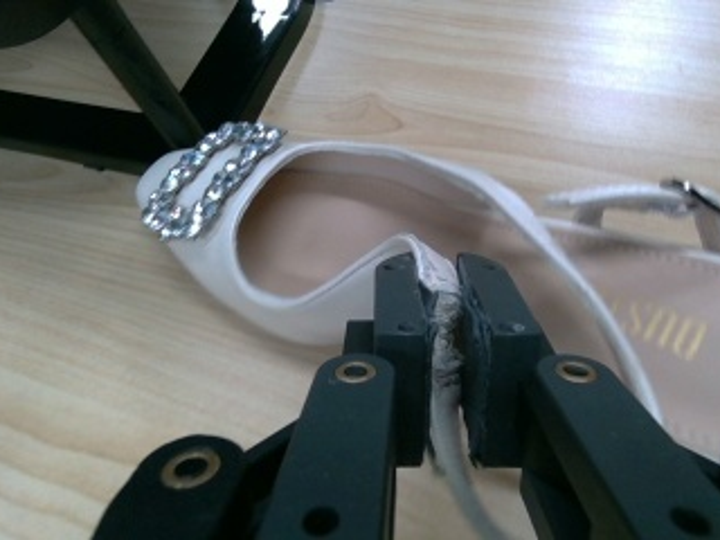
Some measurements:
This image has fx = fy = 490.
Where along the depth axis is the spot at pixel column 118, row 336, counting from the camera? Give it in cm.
Around 20.9 cm.
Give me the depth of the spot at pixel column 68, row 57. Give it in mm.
Around 299 mm.
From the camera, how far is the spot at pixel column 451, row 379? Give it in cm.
Around 9.2 cm.
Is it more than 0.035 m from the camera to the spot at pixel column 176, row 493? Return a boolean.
True
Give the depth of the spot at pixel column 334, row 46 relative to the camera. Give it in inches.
Around 10.3 in.
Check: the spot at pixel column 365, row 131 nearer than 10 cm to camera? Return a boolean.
False
